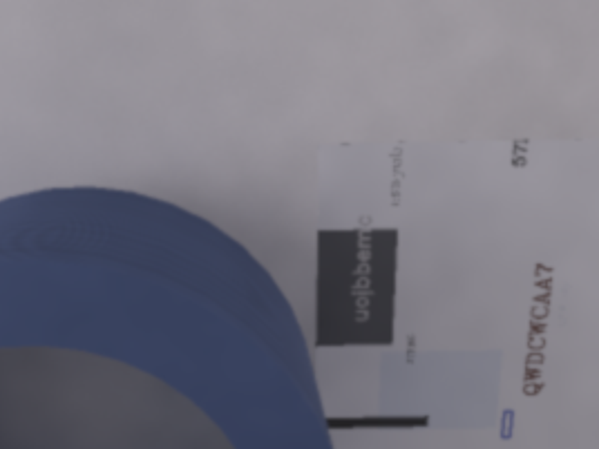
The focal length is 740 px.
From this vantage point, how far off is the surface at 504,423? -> approximately 7.3 inches
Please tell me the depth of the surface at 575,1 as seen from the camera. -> approximately 6.2 inches
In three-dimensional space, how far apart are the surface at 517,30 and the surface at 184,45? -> approximately 2.7 inches
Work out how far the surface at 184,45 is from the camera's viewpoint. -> approximately 6.0 inches
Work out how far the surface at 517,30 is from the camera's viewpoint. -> approximately 6.2 inches
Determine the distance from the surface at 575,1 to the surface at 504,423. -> approximately 3.8 inches
